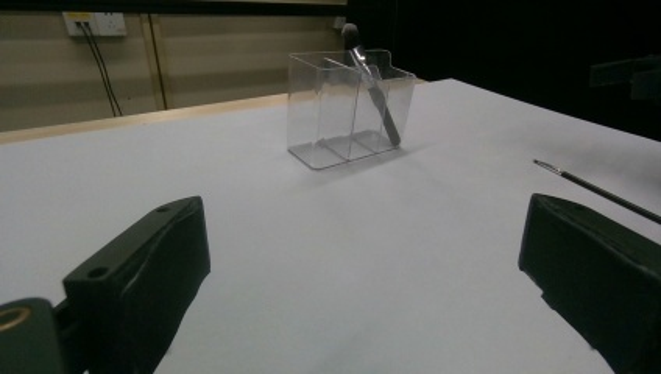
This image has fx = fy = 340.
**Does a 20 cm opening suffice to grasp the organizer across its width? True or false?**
True.

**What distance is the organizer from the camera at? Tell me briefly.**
Somewhere near 32 cm.

